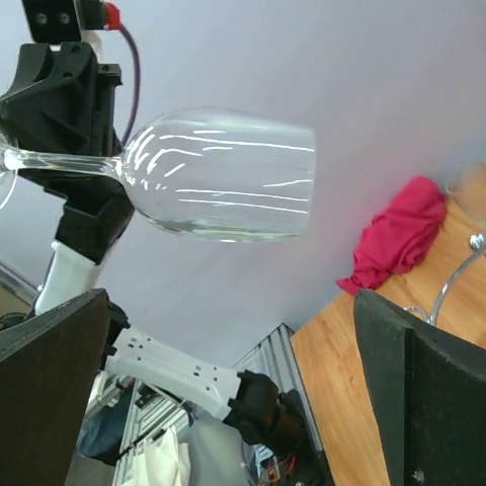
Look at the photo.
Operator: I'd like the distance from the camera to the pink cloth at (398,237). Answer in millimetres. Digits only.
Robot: 809
